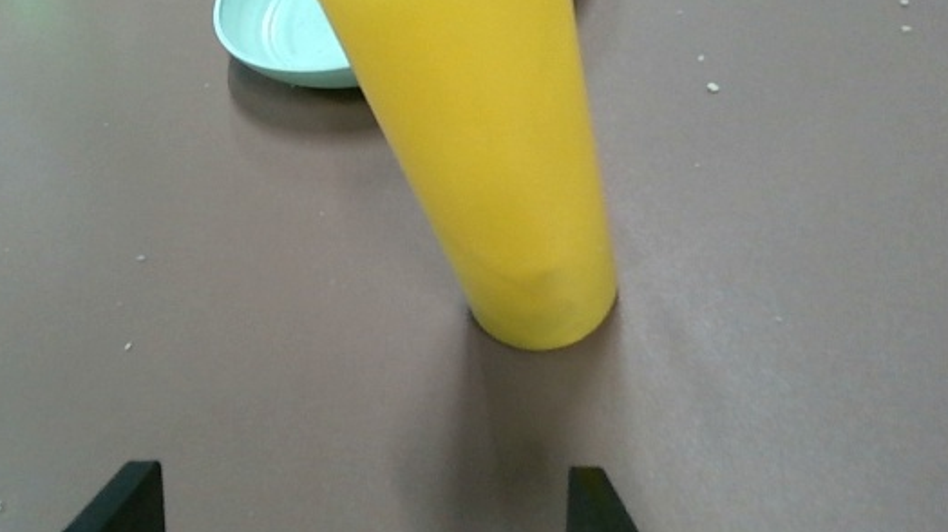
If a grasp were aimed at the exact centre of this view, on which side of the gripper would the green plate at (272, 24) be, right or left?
Left.

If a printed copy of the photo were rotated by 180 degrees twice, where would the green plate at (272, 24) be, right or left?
Left.

